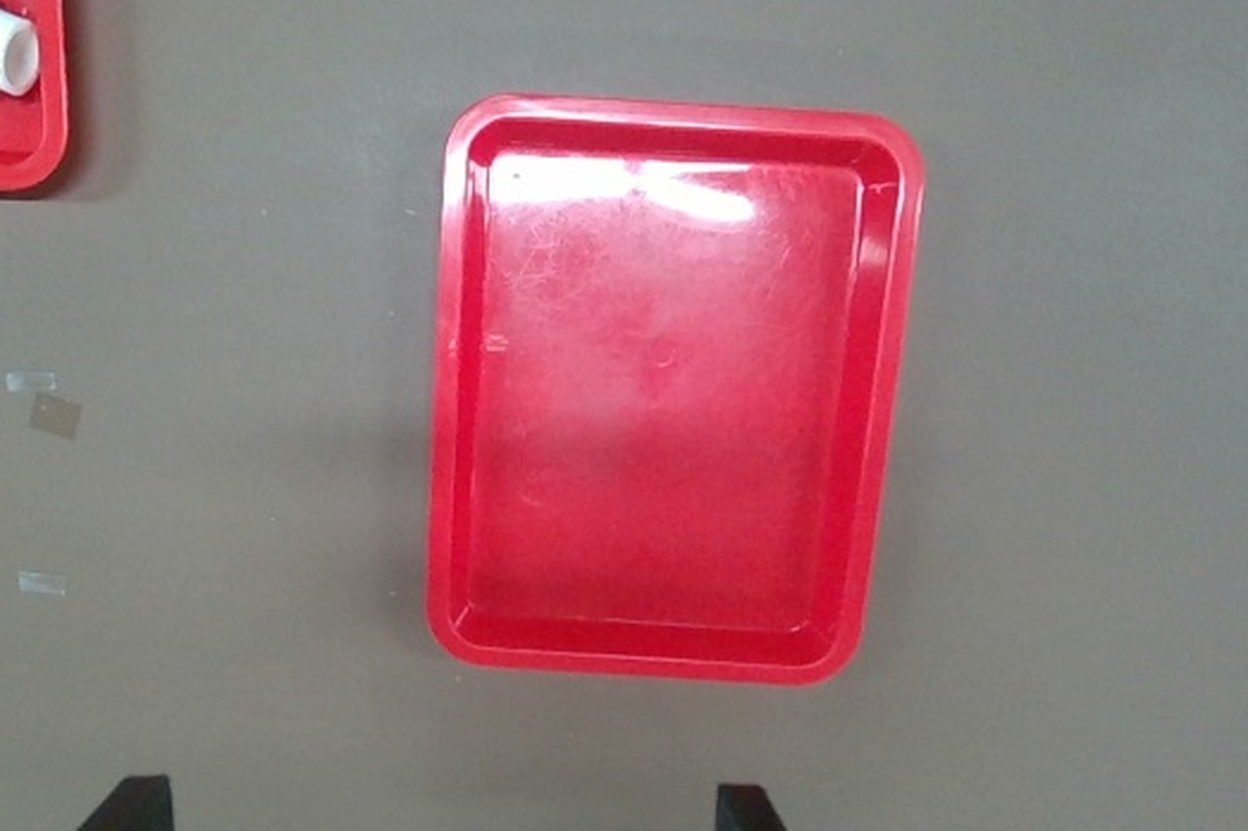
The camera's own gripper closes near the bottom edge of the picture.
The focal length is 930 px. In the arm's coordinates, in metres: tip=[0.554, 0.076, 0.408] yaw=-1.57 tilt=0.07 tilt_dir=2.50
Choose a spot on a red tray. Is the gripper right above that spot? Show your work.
Red tray: at (676, 282)
Where the gripper would land: (517, 449)
Offset right in the picture ≈ 0.095 m
Offset up in the picture ≈ 0.099 m
Picture right, in the arm's axes = (cos(yaw), sin(yaw)) = (cos(-1.57), sin(-1.57)) = (0.001, -1.000)
Picture up, in the arm's axes = (-sin(yaw), cos(yaw)) = (1.000, 0.001)
Move = offset right × picture right + offset up × picture up = 0.095 × (0.001, -1.000) + 0.099 × (1.000, 0.001) = (0.099, -0.095) m
New position = tip + move = (0.554, 0.076) + (0.099, -0.095) = (0.653, -0.019) m
Length of the move = √(0.099² + (-0.095)²) = 0.137 m
Lined up (within 0.02 m)? 0.137 ≥ 0.02, so no
